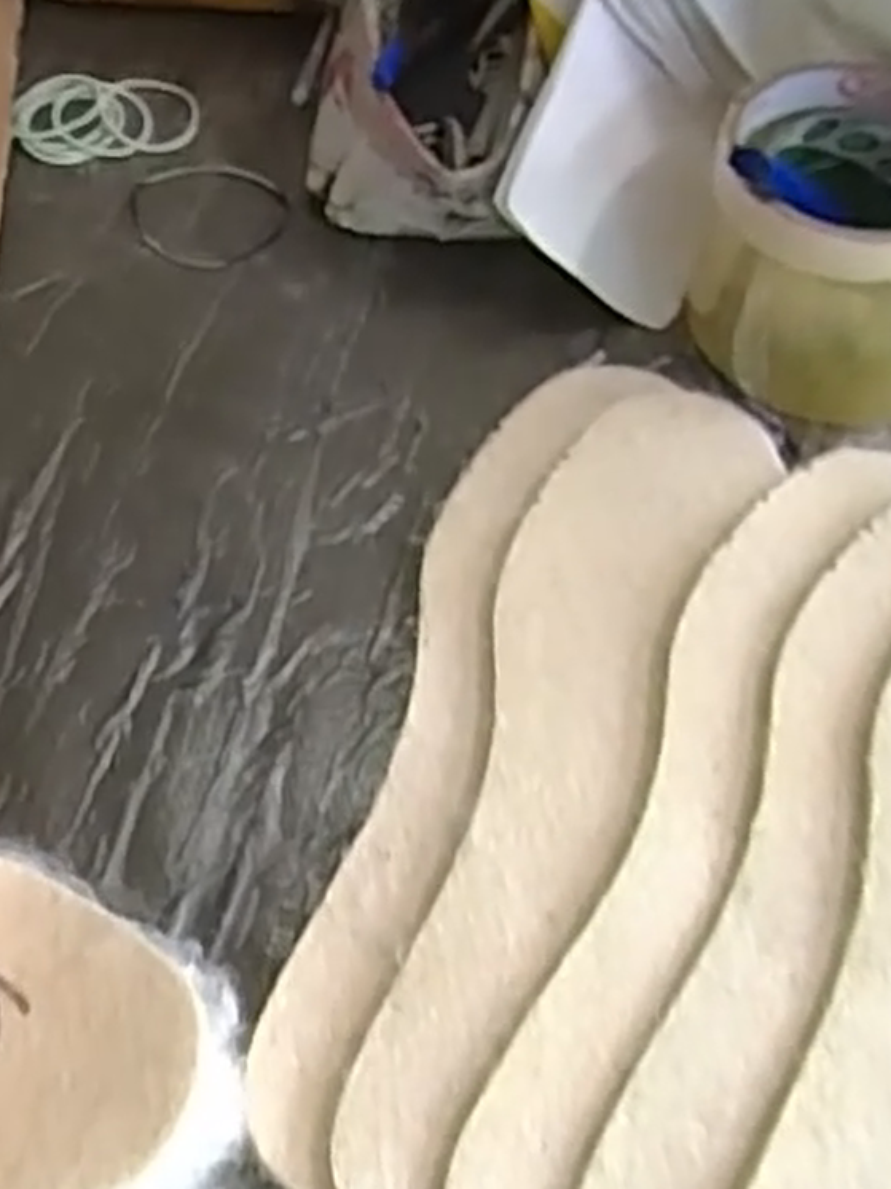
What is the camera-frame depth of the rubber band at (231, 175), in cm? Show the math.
Opposite edges: (128, 211), (290, 211)
True size parallel to the image plane ≈ 6.4 cm
Size in pixels = 290 - 128 = 162 px
Focal length ≈ 1280 px
Distance = focal length · true size / size in pixels = 1280 · 6.4 / 162 = 50.6 cm
